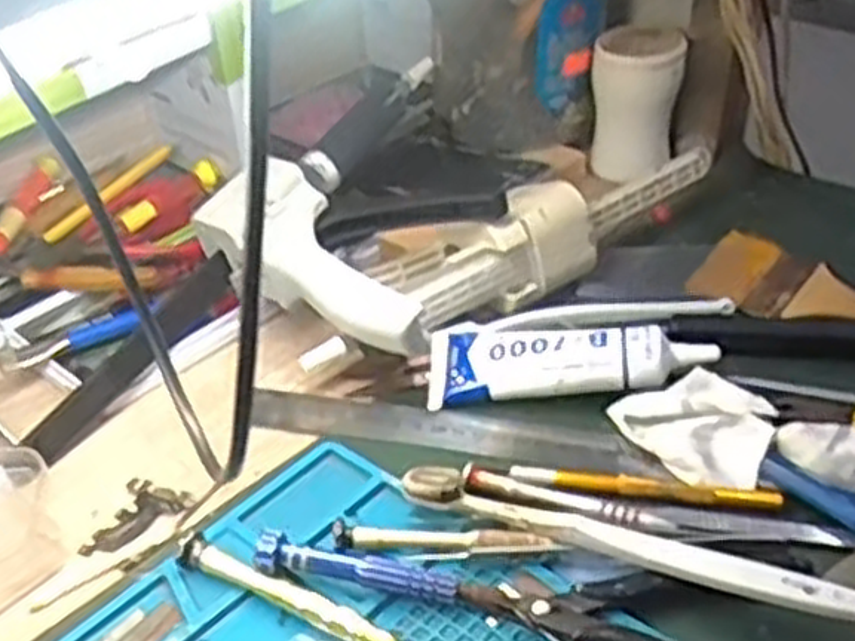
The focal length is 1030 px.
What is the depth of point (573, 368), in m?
0.50
